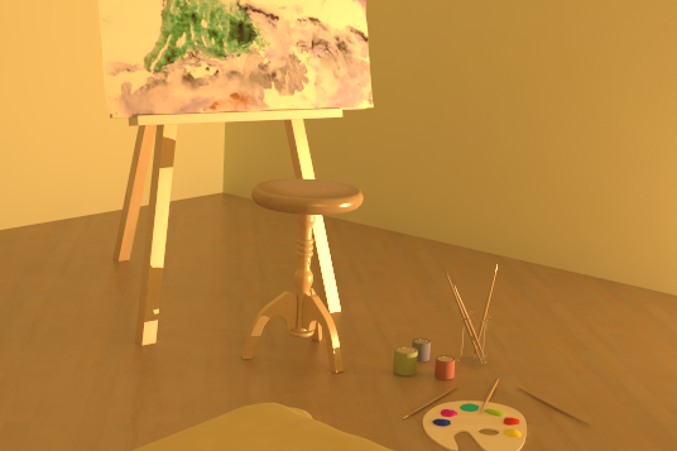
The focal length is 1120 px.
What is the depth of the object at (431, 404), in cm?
327.3
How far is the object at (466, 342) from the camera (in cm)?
363.6
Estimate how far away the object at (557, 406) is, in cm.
330.1
